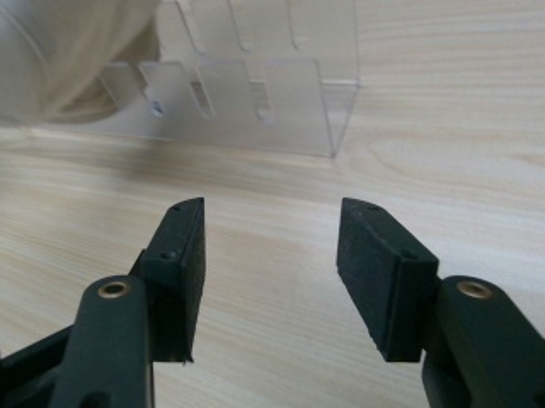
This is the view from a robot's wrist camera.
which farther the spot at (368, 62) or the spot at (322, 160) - The spot at (368, 62)
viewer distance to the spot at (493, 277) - 160 mm
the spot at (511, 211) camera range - 174 mm
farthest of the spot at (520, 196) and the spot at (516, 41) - The spot at (516, 41)
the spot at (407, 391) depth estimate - 144 mm
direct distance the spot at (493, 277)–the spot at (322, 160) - 101 mm
